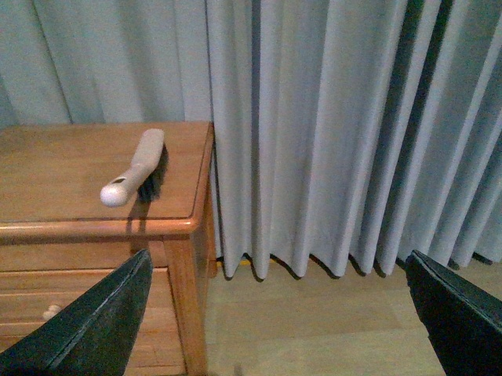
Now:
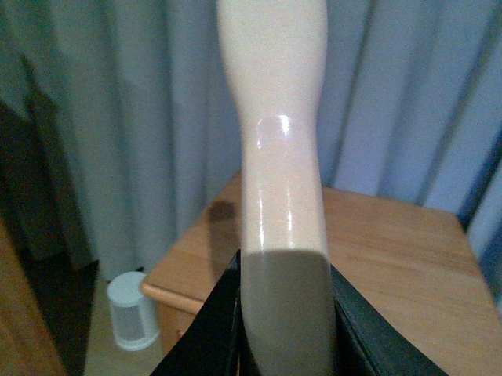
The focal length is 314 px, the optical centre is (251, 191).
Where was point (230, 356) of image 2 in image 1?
on the gripper
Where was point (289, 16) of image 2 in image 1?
out of view
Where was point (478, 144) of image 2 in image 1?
out of view
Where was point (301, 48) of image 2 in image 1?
out of view
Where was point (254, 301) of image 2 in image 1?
moved
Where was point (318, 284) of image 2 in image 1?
on the gripper
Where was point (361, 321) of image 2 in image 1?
on the gripper
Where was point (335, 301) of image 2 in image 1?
on the gripper
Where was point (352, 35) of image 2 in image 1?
out of view
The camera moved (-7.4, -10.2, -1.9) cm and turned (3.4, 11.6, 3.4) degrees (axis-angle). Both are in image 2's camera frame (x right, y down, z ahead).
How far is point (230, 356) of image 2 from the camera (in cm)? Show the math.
Same point in image 1: it moves with the camera, so can't triangulate
Depth ≈ 6.2 cm
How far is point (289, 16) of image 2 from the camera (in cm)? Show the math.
Same point in image 1: out of view, so can't triangulate
Depth ≈ 9.8 cm
